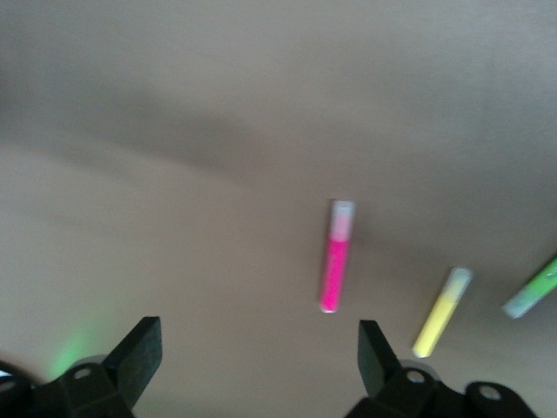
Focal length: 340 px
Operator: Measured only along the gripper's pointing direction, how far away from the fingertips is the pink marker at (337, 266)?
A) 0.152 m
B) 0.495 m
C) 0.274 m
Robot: A
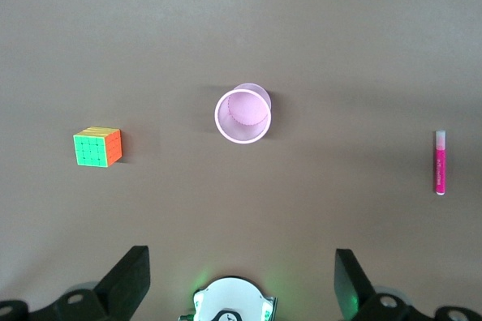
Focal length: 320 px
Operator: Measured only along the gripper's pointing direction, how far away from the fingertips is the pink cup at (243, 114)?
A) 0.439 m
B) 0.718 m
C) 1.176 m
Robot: A
